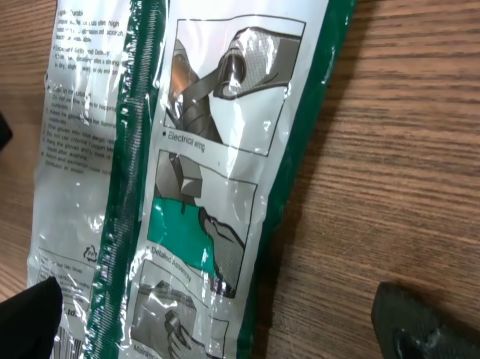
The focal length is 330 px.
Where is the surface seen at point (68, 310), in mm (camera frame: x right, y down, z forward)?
(-83, 64, 150)

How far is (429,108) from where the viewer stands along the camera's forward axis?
0.09 metres

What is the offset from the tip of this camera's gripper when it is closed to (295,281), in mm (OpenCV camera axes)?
(26, 1, 18)

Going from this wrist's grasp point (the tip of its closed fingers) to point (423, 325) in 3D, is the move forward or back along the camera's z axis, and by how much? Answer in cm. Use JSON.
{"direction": "back", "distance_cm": 1.9}

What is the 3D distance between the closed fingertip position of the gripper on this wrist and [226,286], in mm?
10

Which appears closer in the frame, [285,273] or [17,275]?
[285,273]

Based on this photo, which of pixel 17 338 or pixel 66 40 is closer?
pixel 17 338

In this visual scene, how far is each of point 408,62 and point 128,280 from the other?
0.427ft

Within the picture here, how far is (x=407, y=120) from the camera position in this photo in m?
0.09

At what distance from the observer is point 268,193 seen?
0.10m

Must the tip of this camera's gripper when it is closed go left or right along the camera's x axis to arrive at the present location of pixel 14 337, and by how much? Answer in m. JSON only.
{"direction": "left", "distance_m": 0.045}

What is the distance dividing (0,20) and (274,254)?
0.22 m

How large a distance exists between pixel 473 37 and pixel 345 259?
6.9cm

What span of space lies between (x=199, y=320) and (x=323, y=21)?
0.340 feet

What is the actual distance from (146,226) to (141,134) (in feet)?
0.12

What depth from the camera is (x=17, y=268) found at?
0.20 metres

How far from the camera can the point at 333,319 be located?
10.8 cm

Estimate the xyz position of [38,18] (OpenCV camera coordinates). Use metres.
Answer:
(-0.113, -0.091, 0.173)

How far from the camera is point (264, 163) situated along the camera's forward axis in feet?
0.32

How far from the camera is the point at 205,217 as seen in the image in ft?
0.36

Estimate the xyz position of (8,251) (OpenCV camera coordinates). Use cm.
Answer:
(-15.7, 4.9, 20.8)

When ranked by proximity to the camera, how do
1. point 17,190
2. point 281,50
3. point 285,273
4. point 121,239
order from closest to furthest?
point 281,50
point 285,273
point 121,239
point 17,190

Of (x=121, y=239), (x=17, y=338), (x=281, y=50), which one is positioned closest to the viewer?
(x=17, y=338)

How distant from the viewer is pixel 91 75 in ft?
0.44

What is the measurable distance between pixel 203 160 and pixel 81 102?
0.07 metres

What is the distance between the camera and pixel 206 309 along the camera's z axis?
11.1 centimetres
